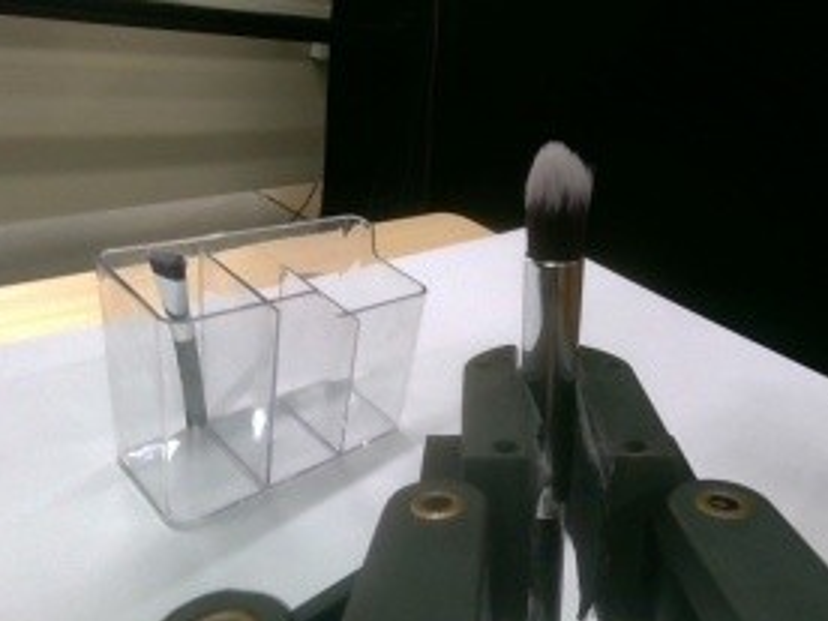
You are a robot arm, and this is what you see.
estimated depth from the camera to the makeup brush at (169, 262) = 19.0 centimeters
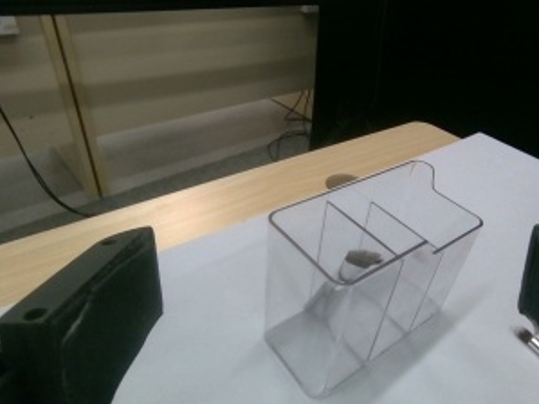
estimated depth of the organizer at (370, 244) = 20.8 centimeters
